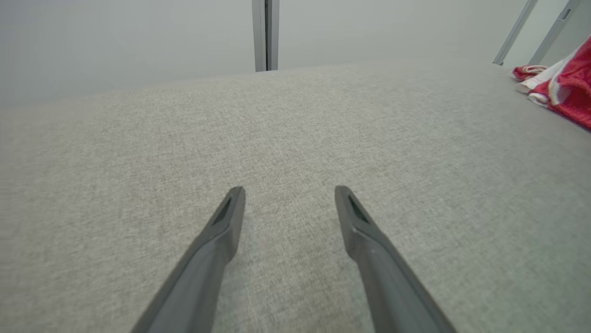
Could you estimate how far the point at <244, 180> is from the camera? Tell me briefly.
Approximately 13.8 cm.
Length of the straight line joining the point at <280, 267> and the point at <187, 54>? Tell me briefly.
Roughly 54.1 cm.
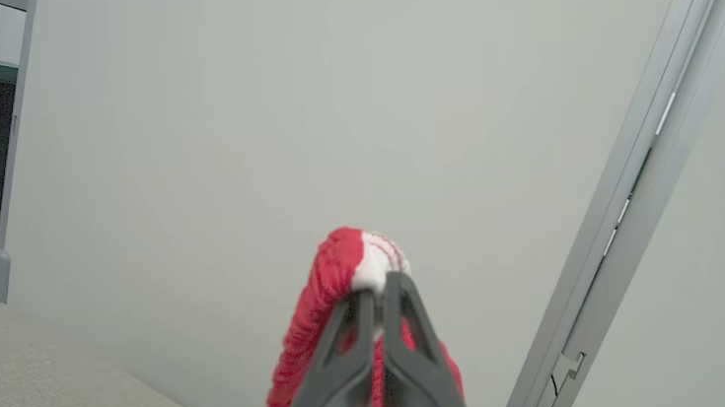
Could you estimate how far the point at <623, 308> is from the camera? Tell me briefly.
Approximately 52.5 cm.
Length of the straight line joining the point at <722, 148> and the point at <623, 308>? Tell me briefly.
Roughly 19.3 cm.
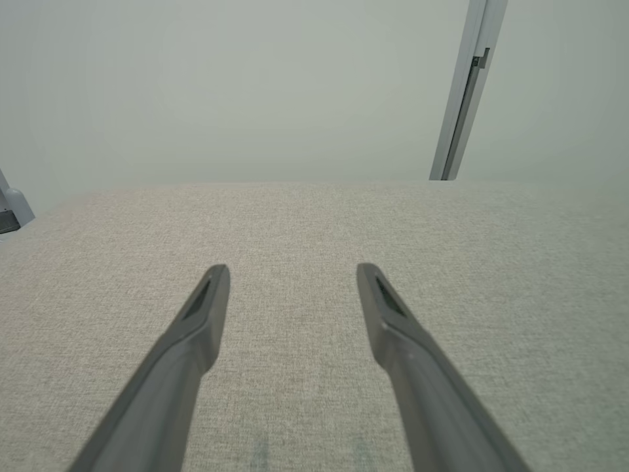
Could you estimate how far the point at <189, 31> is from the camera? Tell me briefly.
Approximately 56.0 cm.
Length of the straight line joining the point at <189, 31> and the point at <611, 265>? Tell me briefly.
Roughly 66.8 cm.
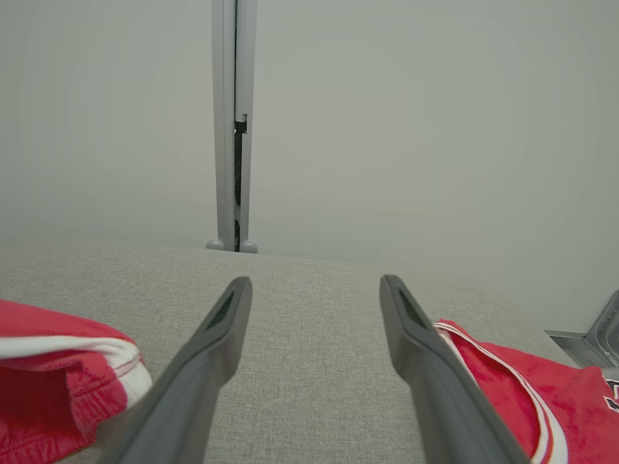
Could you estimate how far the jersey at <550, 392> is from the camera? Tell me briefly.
Approximately 22.1 cm.
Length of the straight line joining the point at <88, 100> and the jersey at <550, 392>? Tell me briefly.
Roughly 75.9 cm.
